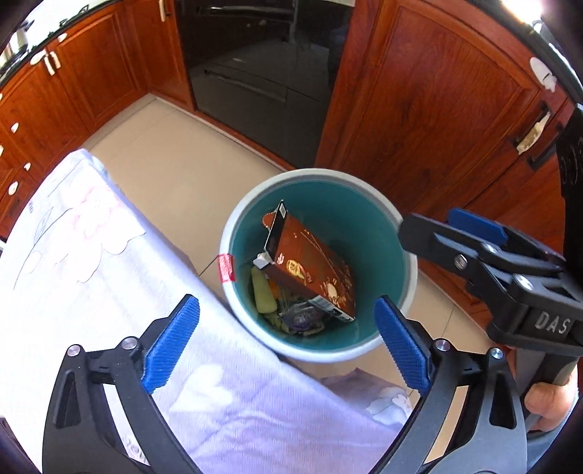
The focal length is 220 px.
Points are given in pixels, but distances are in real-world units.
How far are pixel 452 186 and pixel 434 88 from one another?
206 millimetres

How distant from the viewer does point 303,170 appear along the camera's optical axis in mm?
286

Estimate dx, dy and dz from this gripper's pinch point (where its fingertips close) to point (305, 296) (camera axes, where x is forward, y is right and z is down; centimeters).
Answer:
(16.3, 2.7, 4.5)

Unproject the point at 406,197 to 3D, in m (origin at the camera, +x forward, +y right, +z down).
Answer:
(0.477, 0.290, -0.093)

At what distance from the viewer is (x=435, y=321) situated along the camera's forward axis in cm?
63.0

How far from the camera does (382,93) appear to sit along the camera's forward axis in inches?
12.81

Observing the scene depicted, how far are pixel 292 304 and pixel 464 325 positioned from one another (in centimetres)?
78.4

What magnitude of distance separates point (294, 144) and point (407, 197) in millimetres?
346

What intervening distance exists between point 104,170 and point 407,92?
1.863 ft

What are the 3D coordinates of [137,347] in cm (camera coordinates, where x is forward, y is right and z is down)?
(6.2, -5.5, 4.1)

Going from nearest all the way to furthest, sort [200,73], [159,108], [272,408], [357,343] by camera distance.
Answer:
1. [272,408]
2. [357,343]
3. [200,73]
4. [159,108]

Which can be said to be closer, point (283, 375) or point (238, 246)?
point (283, 375)

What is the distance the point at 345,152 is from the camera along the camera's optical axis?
508mm

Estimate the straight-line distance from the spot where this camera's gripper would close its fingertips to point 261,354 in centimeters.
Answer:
6.3

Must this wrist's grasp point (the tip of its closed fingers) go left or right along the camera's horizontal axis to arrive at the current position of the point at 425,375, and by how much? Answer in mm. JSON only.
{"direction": "right", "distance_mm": 49}

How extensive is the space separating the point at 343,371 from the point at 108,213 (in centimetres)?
66.7

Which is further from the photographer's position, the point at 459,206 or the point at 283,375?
the point at 459,206

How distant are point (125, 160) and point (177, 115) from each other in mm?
352

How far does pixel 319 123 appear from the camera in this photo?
1.611 feet

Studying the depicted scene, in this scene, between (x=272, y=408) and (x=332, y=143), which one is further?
(x=332, y=143)

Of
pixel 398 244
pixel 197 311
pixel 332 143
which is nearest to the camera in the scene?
pixel 197 311

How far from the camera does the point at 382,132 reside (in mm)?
396

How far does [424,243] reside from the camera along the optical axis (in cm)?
9.1

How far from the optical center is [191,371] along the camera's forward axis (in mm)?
141

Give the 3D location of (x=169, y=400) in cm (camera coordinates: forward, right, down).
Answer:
(12.8, -9.5, 13.4)

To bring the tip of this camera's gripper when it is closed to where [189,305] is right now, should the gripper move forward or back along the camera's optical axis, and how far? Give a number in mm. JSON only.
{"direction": "back", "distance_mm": 31}

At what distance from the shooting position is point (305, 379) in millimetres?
152
